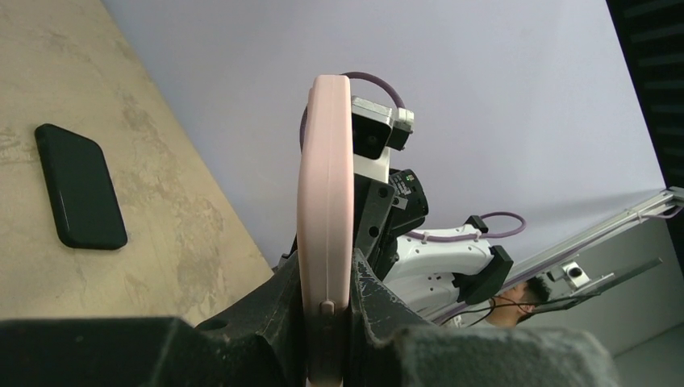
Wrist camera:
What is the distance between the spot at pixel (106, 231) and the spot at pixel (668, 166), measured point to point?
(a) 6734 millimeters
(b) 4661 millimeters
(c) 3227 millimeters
(c)
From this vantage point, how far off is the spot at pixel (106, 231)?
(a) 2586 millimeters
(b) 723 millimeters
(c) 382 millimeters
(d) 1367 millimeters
(c)
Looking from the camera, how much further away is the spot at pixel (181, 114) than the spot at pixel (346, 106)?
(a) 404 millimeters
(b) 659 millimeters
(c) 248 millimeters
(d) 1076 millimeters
(b)
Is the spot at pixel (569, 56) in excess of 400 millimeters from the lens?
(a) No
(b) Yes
(b)
